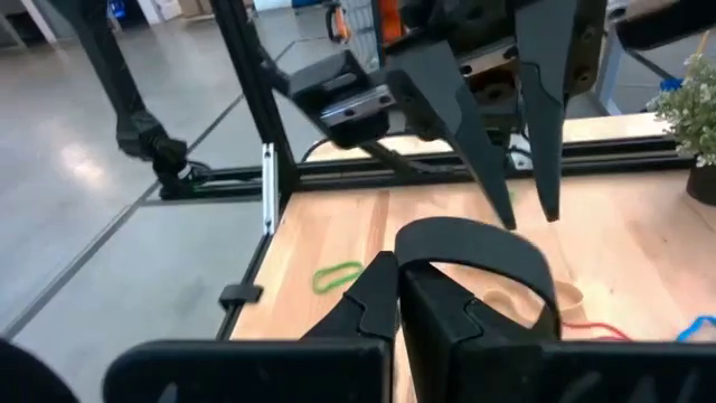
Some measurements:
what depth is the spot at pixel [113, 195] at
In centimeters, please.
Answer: approx. 249.2 centimeters
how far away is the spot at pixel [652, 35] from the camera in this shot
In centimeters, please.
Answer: approx. 15.7 centimeters
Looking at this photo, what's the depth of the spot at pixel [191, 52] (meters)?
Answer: approx. 4.977 meters
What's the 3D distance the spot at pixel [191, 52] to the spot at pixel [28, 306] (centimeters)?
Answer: approx. 418.8 centimeters
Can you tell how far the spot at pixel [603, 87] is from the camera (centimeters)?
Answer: approx. 225.3 centimeters
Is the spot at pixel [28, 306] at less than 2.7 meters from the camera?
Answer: yes
